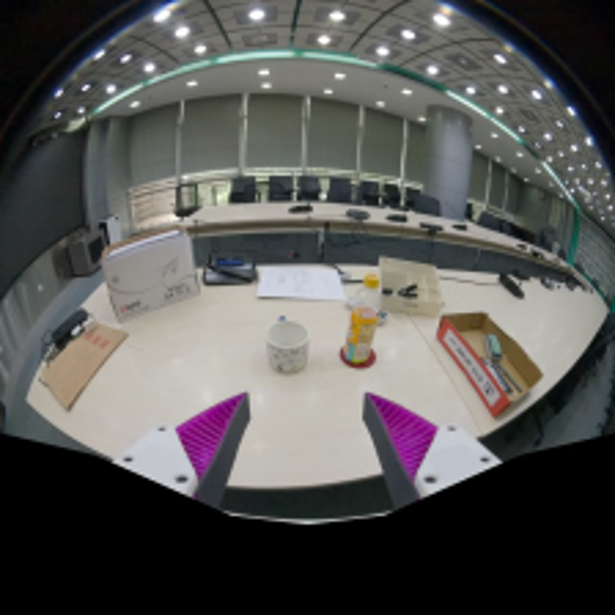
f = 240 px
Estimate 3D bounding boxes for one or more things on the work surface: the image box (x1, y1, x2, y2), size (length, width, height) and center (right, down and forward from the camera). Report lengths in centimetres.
white patterned mug: [266, 318, 310, 373]; [9.9, 8.9, 8.0]; [-4.5, 9.0, 52.9] cm

